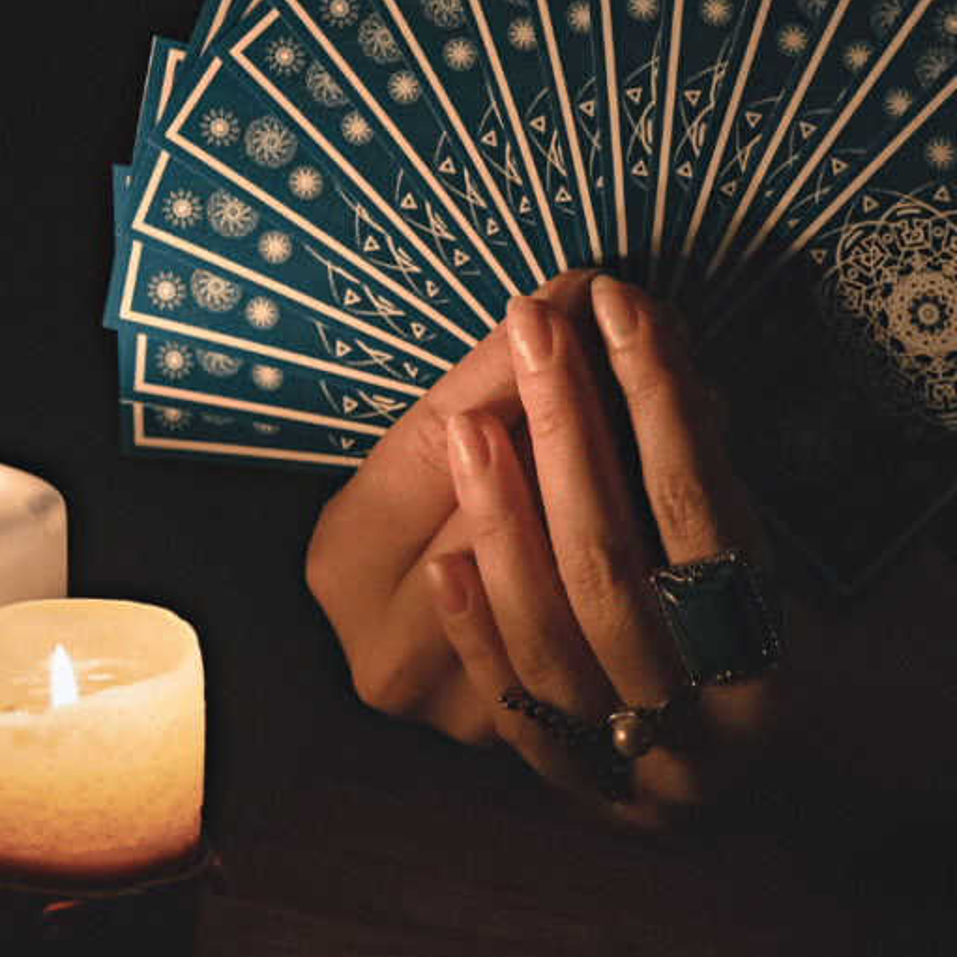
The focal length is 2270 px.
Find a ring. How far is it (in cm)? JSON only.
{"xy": [720, 617], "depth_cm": 43.4}
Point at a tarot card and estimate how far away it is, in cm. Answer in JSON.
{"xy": [626, 25], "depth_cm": 47.5}
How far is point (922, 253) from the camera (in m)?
0.463
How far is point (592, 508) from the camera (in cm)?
43.9
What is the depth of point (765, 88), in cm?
47.0
